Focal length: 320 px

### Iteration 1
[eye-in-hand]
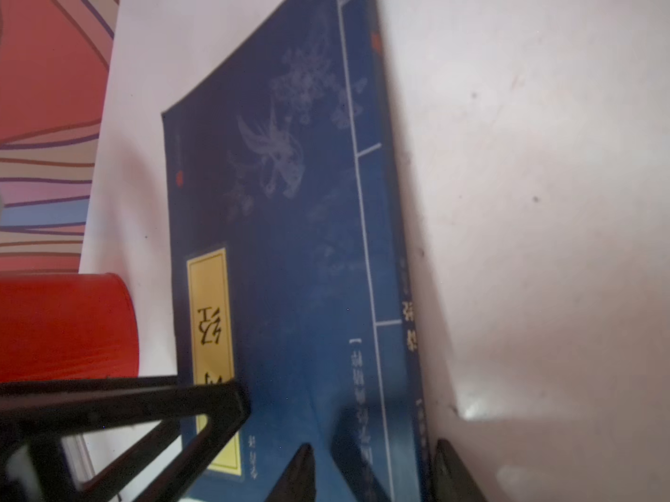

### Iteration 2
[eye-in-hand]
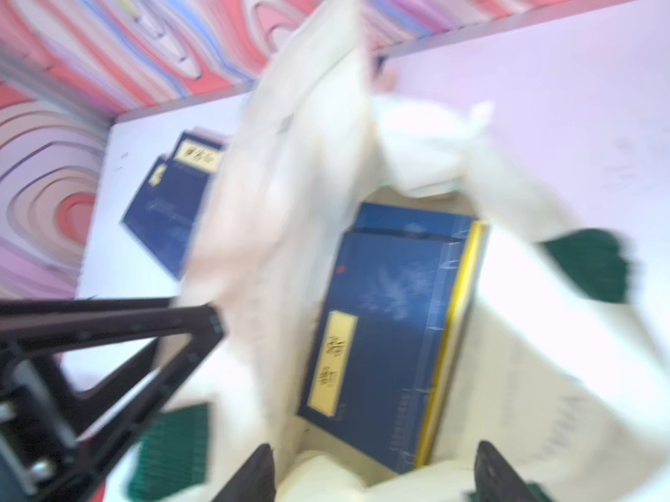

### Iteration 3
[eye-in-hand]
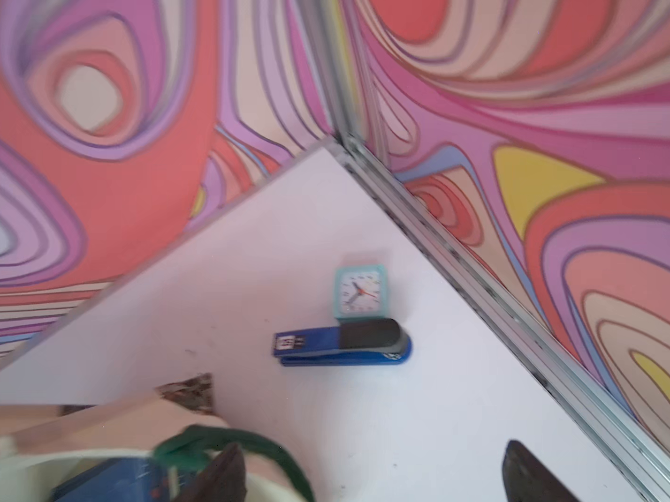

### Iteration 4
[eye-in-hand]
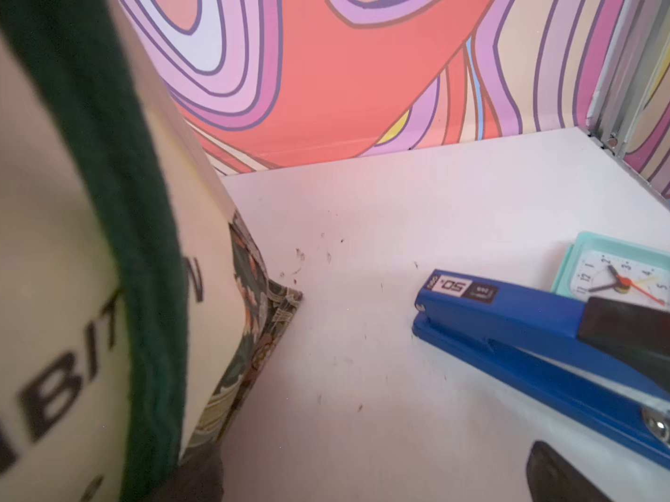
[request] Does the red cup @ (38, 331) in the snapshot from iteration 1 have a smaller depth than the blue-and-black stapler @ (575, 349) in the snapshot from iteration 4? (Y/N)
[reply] N.
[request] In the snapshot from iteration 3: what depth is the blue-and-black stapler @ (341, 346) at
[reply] 32.0 cm.
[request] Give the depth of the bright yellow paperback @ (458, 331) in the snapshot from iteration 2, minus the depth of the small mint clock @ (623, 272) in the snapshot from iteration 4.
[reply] 8.4 cm.
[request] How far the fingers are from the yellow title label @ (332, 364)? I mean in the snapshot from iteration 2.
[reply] 21.9 cm.
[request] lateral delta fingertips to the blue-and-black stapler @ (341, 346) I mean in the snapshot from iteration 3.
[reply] Left: 4.0 cm.
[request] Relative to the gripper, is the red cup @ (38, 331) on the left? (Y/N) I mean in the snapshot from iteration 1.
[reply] Y.
